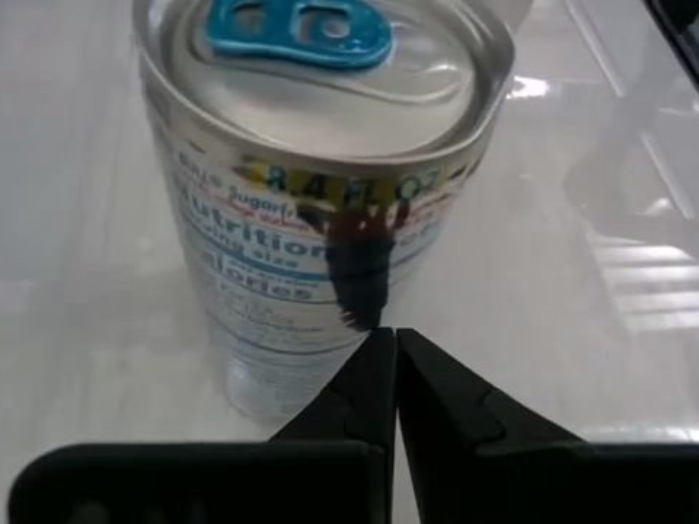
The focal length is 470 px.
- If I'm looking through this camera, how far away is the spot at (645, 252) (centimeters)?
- 25.3 centimeters
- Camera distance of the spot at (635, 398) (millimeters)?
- 208 millimeters
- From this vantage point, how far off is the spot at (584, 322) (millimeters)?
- 224 millimeters
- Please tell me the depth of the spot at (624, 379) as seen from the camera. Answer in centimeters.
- 21.3 centimeters
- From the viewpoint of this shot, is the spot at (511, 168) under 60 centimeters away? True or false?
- true
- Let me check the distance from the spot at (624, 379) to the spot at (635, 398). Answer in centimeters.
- 0.9 centimeters
